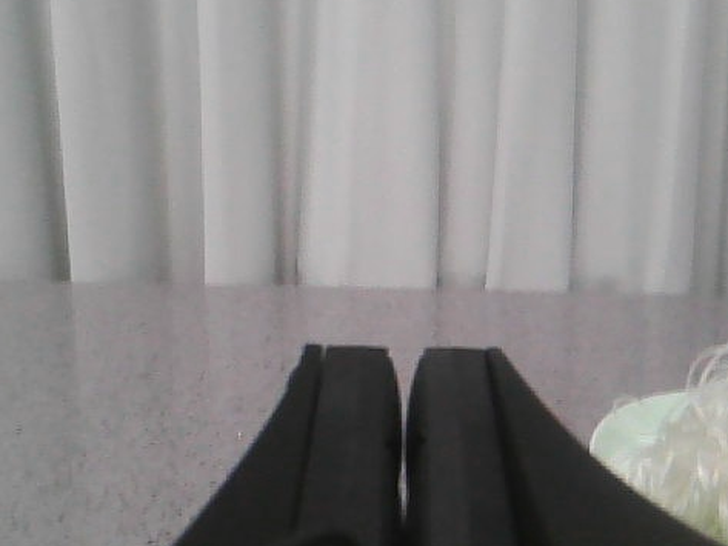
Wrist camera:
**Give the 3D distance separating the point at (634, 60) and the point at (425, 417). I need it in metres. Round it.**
0.67

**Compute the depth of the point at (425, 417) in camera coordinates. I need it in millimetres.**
100

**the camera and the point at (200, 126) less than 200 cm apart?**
Yes.

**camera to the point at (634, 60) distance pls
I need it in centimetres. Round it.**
69

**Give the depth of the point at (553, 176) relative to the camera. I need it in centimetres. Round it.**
70

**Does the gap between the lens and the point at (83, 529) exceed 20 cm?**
Yes.

